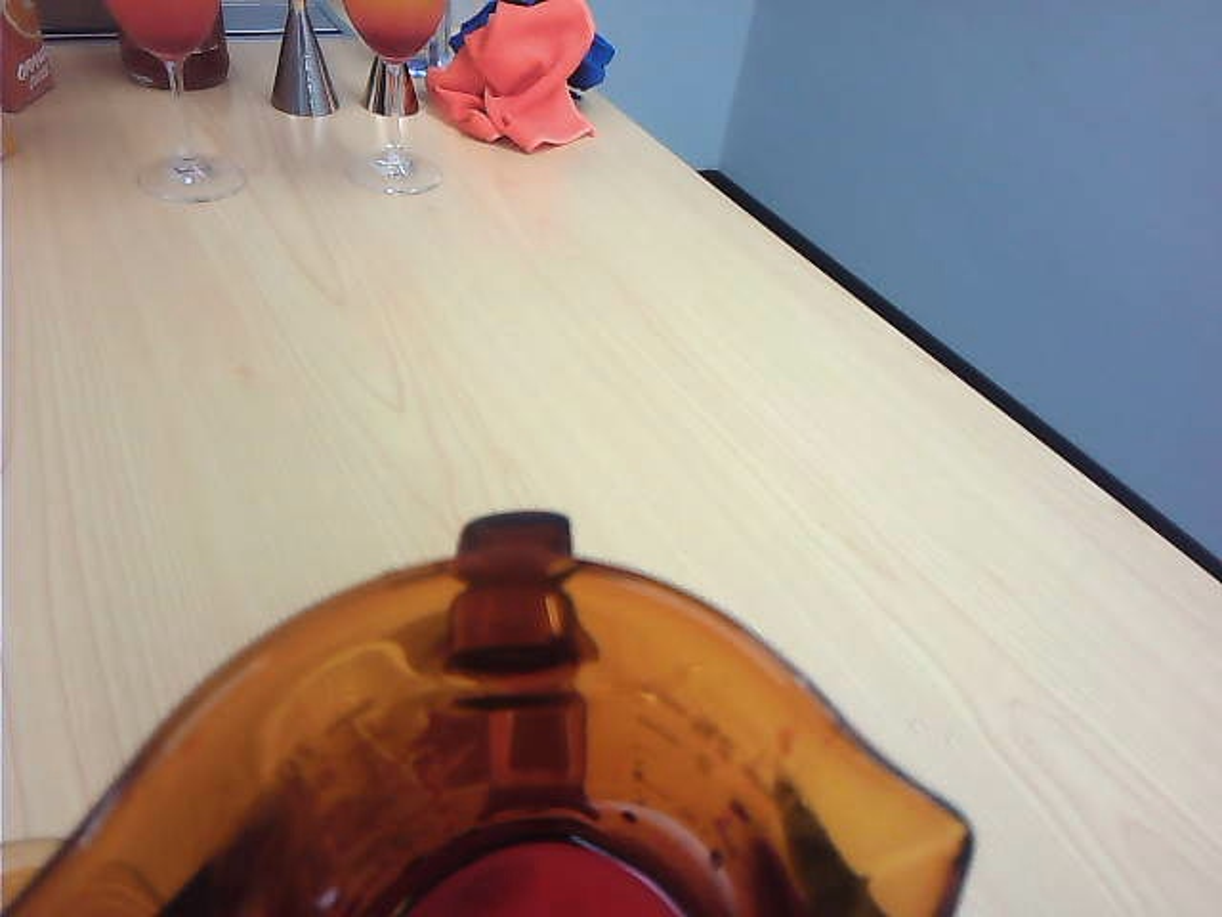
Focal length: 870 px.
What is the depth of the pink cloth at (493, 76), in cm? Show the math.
Physical span ~ 13.3 cm
Edge pixels: (428, 76), (568, 76)
Span in pixels = 568 - 428 = 140 px
Distance from the camera = focal length * physical span / span in pixels = 870 * 13.3 / 140 = 82.7 cm
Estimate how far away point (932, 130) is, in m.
1.859
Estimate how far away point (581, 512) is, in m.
0.469
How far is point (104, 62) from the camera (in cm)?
80.3
